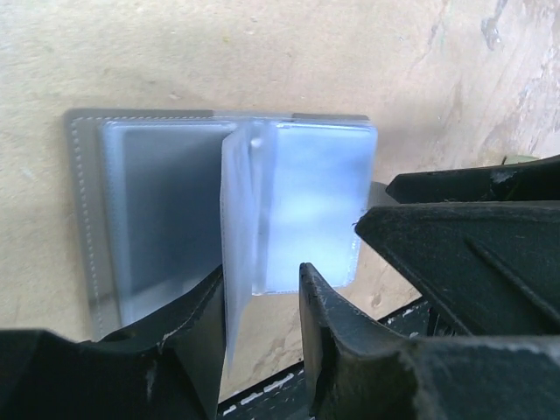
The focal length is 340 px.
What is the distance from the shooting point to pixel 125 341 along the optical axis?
0.221 ft

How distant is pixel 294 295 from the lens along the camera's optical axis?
22.7 cm

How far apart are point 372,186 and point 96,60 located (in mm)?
178

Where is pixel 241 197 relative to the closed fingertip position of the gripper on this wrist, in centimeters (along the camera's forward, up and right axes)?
(1.2, 3.2, -1.2)

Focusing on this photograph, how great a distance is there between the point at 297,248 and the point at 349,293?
9.8cm

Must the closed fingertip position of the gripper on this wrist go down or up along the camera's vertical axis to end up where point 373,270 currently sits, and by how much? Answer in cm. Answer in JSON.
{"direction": "down", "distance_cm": 2.2}

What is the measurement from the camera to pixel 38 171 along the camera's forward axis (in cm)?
12.1

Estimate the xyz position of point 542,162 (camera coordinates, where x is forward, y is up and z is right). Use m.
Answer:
(0.162, 0.024, 0.124)

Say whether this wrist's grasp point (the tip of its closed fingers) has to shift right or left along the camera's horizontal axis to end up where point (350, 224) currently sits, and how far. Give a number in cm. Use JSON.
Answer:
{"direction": "right", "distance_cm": 4.7}

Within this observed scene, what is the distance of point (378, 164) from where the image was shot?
9.37 inches

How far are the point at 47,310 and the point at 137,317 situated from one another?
3.7 centimetres

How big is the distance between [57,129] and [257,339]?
161mm

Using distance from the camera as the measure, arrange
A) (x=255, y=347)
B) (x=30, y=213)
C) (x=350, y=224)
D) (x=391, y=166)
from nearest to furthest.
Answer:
(x=30, y=213), (x=350, y=224), (x=255, y=347), (x=391, y=166)

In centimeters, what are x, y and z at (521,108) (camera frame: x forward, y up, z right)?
(35.7, 11.0, 25.2)

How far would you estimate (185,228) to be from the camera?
15.9cm

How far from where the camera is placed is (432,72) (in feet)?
0.798

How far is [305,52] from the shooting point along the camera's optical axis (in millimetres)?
174

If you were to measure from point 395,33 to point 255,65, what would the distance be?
105mm

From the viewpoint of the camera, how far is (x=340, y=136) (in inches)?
6.98

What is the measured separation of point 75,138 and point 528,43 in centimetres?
39.0

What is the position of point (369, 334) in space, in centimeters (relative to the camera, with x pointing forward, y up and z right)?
(7.4, -2.6, 1.9)

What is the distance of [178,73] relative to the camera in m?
0.139

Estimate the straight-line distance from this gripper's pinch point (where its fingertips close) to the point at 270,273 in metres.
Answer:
0.042

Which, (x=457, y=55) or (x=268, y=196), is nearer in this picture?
(x=268, y=196)

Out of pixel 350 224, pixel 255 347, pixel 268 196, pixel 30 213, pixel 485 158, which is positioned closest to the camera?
pixel 30 213

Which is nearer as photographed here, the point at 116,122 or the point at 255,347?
the point at 116,122

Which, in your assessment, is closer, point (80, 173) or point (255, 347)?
point (80, 173)
